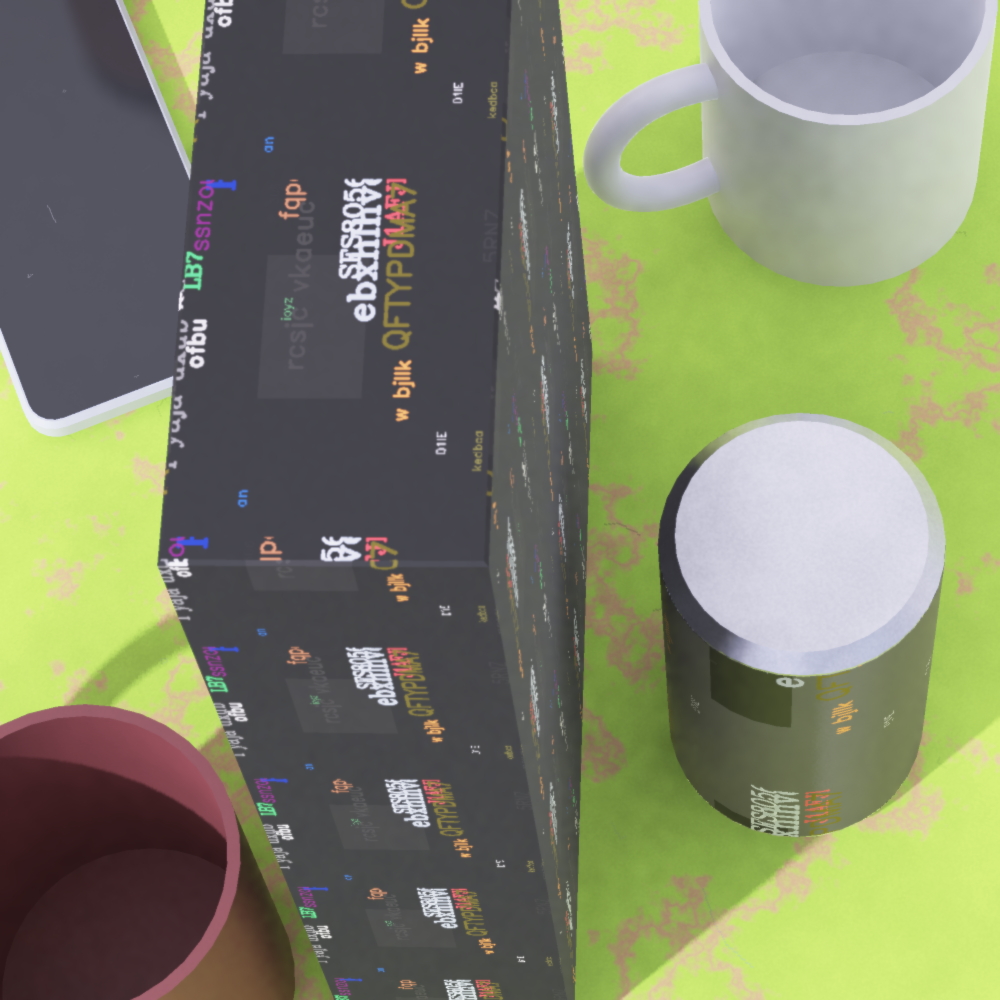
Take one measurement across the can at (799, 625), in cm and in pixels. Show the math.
True span ≈ 6.3 cm
Edge pixels: (663, 625), (935, 625)
Span in the image = 935 - 663 = 272 px
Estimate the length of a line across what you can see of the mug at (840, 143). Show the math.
True span ≈ 10.8 cm
Edge pixels: (586, 143), (980, 143)
Span in the image = 980 - 586 = 394 px
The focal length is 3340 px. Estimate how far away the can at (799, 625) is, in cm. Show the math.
Distance from the camera = focal length · true span / span in the image = 3340 · 6.3 / 272 = 77.4 cm
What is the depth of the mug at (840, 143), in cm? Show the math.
Distance from the camera = focal length · true span / span in the image = 3340 · 10.8 / 394 = 91.6 cm
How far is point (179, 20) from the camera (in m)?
0.98
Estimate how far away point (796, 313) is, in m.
0.93
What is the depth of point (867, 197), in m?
0.89
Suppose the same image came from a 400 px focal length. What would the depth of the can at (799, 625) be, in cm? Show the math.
Distance from the camera = focal length · true span / span in the image = 400 · 6.3 / 272 = 9.3 cm
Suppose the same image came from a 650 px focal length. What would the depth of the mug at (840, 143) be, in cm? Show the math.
Distance from the camera = focal length · true span / span in the image = 650 · 10.8 / 394 = 17.8 cm
